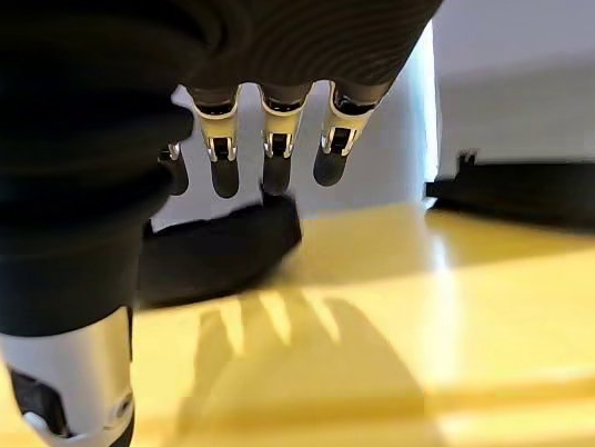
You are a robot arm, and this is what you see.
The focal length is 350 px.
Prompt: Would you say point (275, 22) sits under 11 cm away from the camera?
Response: yes

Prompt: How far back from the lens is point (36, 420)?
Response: 6.7 cm

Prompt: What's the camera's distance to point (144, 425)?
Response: 12.6 cm

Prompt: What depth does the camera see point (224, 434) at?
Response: 11.9 cm

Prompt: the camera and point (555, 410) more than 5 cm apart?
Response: yes

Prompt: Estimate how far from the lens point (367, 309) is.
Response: 18.9 cm

